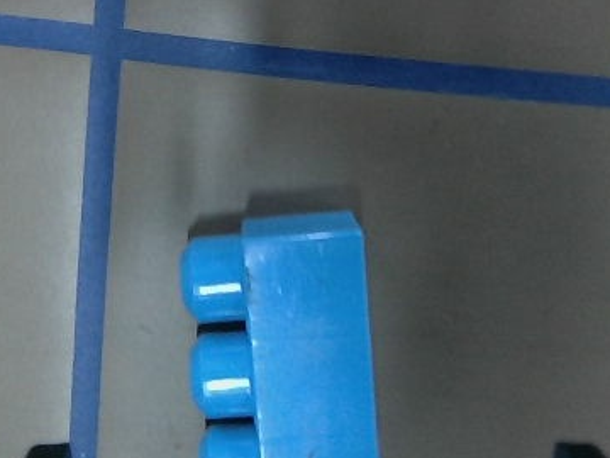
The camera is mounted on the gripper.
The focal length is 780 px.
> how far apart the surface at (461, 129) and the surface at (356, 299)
about 2.6 inches
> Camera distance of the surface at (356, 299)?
about 8.7 inches
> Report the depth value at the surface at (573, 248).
about 10.1 inches
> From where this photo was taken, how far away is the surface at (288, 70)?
about 9.4 inches
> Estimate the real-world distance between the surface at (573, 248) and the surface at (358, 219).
about 2.7 inches
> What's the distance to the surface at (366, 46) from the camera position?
about 9.4 inches
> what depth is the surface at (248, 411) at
about 9.3 inches
